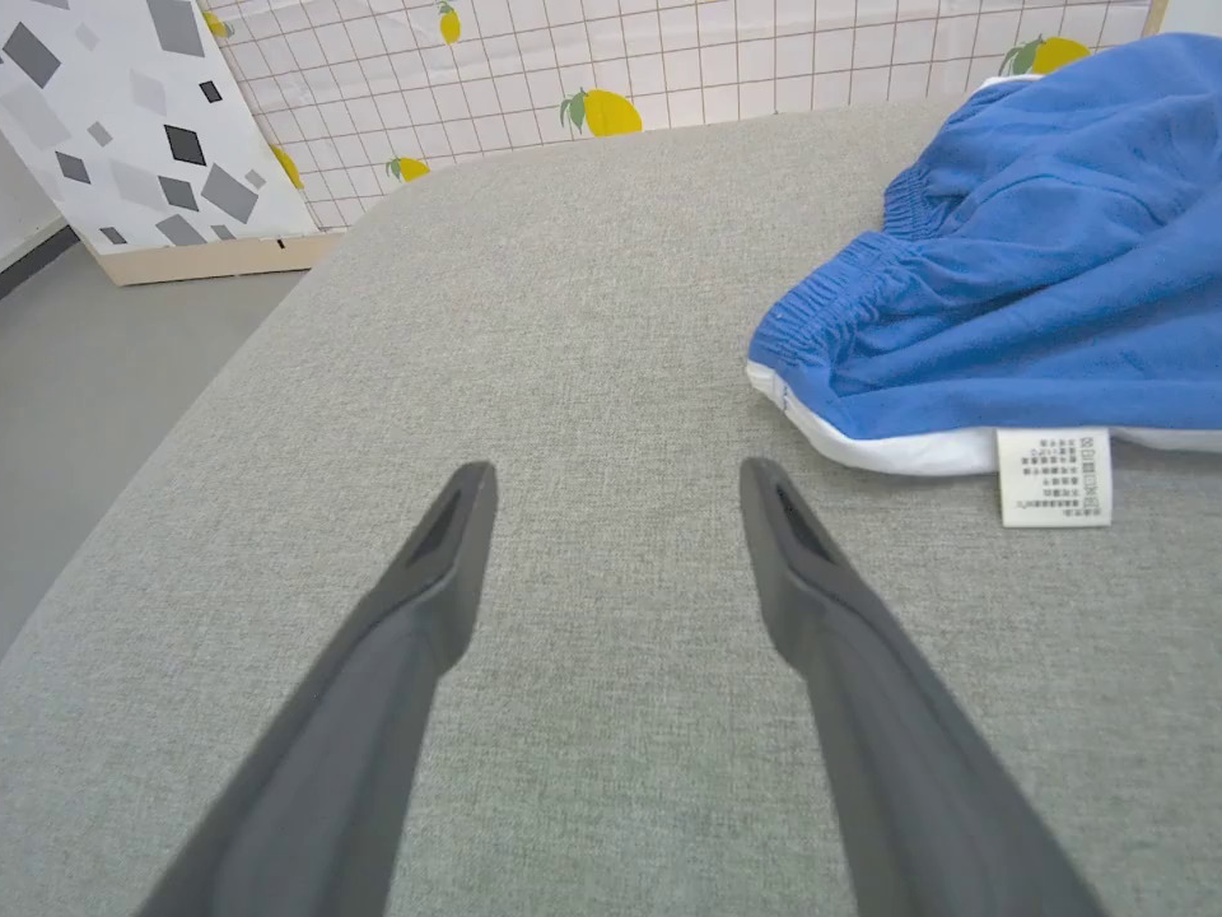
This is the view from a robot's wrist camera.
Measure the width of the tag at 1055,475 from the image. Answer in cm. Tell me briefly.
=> The real-world width of the tag at 1055,475 is close to 3.0 centimeters.
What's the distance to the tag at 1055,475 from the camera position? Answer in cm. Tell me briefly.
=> The range from the camera to the tag at 1055,475 is 17.0 centimeters.
